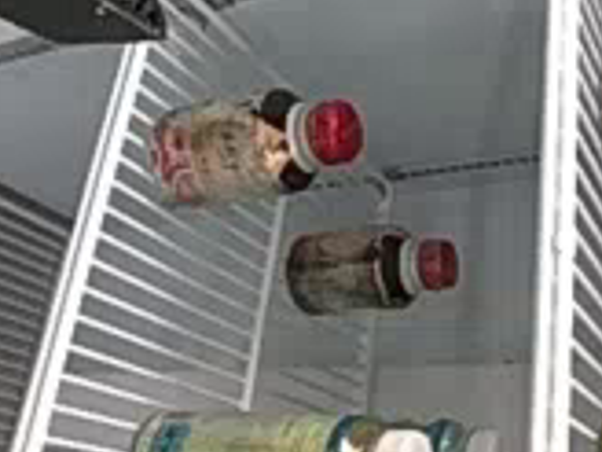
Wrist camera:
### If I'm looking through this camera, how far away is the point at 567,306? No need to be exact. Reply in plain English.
The point at 567,306 sits about 31 centimeters away.

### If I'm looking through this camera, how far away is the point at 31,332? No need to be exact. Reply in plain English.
The point at 31,332 sits about 102 centimeters away.

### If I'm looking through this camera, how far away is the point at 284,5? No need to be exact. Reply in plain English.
The point at 284,5 sits about 58 centimeters away.

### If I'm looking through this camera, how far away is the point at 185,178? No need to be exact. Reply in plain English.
The point at 185,178 sits about 51 centimeters away.

